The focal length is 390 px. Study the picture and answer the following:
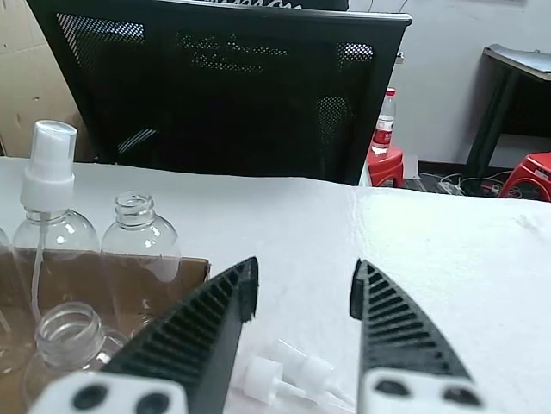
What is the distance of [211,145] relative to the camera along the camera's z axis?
2.129 feet

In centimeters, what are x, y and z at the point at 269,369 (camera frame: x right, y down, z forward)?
(-0.8, 10.4, 25.0)

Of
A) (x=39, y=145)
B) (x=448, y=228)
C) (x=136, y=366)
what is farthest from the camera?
(x=448, y=228)

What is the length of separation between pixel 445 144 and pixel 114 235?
2229mm

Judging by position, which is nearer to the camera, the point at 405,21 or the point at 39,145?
the point at 39,145

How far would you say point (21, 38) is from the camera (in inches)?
44.76

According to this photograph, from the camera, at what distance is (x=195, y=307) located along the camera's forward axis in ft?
0.356

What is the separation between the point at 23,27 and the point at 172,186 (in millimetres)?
1063

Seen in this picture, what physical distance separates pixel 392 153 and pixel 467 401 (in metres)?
1.656

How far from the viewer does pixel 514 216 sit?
462 mm

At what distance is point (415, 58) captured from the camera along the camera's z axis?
1.940 m

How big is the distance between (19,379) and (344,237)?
0.953 feet

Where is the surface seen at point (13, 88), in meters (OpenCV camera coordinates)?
(-0.769, -0.339, 1.106)

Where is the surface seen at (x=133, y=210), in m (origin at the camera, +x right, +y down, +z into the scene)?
(-0.083, 0.002, 0.216)

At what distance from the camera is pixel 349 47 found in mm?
505

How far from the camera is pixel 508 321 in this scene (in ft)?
1.046

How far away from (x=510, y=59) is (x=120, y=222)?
197.4 cm

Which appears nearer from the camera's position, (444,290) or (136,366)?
(136,366)

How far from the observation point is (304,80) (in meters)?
0.550

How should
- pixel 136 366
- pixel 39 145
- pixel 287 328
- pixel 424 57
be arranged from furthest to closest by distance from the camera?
pixel 424 57
pixel 287 328
pixel 39 145
pixel 136 366

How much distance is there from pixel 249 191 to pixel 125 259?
0.255 metres

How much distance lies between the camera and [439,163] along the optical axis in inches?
86.50

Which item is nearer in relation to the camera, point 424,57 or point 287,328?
point 287,328
